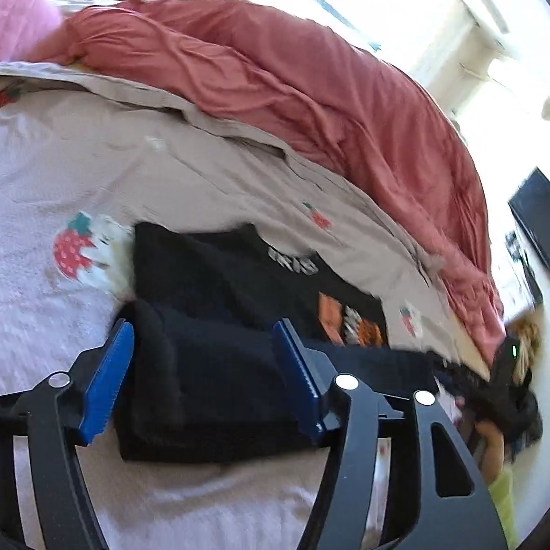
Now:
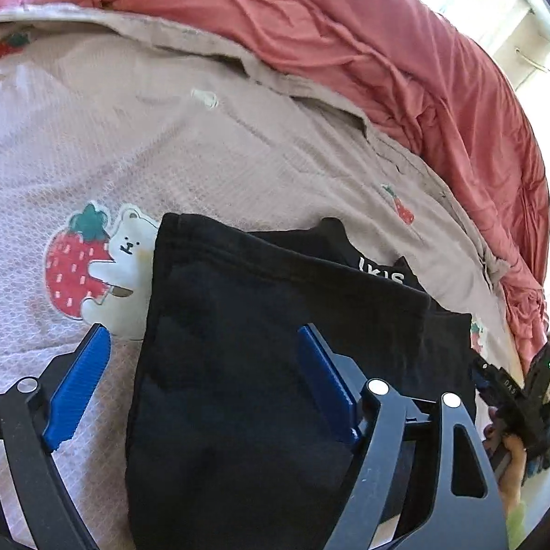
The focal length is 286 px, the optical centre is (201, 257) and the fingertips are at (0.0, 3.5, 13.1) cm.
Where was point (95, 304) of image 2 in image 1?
[87, 272]
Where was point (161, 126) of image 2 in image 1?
[124, 164]
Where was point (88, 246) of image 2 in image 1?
[80, 238]
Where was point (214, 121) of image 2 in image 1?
[162, 160]
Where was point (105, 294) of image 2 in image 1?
[92, 267]
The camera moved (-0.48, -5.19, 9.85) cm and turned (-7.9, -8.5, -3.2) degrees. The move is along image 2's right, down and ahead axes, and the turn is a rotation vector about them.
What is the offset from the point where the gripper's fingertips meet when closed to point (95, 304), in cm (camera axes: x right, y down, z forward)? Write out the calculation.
Match in image 1: (87, 272)
Lens distortion: small
With the camera's turn undone = (87, 272) rotated by (7.9, 8.5, 3.2) degrees = (134, 228)
Parallax in y = 228 − 304 = -76 px
Pixels from centre = 228 − 257 = -29 px
Depth = (focal length × move down − pixels from centre × move ahead) / parallax = (286 × (-5.19) − (-29) × 9.85) / (-76) = (-1484.34 − (-285.65)) / (-76) = -1198.69 / (-76) = 15.8 cm
Right of the camera ≈ -6.1 cm
Down from the camera ≈ 2.7 cm
From the fingertips = (right, down, depth) − fingertips = (-6.1, 2.7, 15.8) − (0.0, 3.5, 13.1) = (-6.1, -0.8, 2.7) cm
Would the fingertips close on that exact spot? no
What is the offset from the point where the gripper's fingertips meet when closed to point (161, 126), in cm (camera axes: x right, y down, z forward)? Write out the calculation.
Match in image 1: (124, 164)
Lens distortion: too large to triangulate
Depth by eye ≈ 23.2 cm
Right of the camera ≈ -3.5 cm
Down from the camera ≈ -11.5 cm
From the fingertips = (right, down, depth) − fingertips = (-3.5, -11.5, 23.2) − (0.0, 3.5, 13.1) = (-3.5, -15.0, 10.1) cm
Would the fingertips close on that exact spot? no
